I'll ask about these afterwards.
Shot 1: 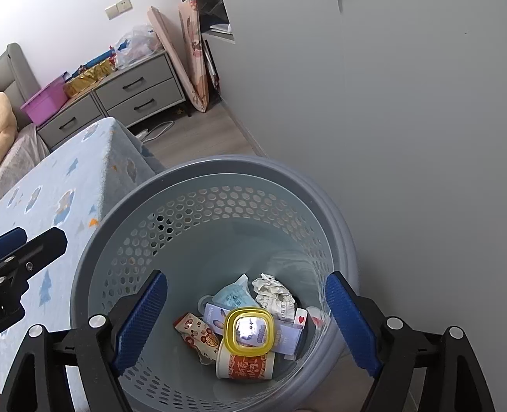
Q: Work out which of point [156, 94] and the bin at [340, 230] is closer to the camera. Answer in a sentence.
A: The bin at [340, 230] is nearer the lens.
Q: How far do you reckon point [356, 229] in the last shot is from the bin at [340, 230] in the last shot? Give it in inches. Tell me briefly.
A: Estimated: 10.5 inches.
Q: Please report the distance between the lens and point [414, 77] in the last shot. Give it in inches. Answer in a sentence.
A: That's 6.1 inches.
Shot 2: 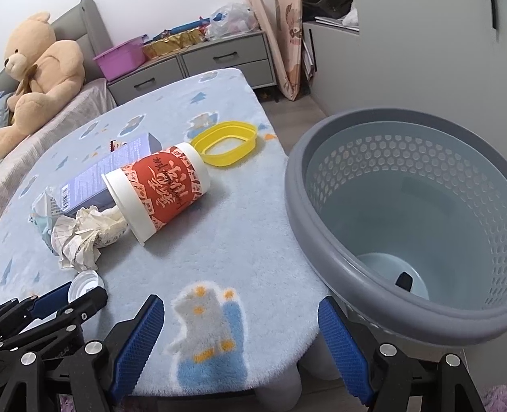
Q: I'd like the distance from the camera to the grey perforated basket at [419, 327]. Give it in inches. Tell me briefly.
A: Maybe 3.8 inches.
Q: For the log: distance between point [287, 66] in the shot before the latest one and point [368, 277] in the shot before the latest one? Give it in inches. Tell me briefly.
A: Straight line: 16.9 inches.
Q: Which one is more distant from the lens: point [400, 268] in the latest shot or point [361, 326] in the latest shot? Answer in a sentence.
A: Point [400, 268] in the latest shot is deeper.
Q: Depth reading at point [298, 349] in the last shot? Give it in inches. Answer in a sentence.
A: That's 5.0 inches.
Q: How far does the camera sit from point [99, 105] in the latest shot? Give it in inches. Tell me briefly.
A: 41.6 inches, roughly.
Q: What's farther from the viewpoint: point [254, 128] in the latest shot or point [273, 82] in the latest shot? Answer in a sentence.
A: Point [273, 82] in the latest shot, it's more distant.
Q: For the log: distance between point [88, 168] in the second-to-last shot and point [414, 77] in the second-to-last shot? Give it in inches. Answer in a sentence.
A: That's roughly 20.1 inches.
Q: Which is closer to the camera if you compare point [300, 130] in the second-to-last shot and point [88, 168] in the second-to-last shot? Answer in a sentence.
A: It looks like point [88, 168] in the second-to-last shot is nearer.
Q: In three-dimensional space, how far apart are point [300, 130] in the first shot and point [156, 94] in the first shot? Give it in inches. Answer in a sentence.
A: It's about 42.5 inches.
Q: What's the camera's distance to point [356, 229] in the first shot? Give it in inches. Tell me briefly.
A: 15.8 inches, roughly.
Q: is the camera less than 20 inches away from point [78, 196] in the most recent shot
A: yep
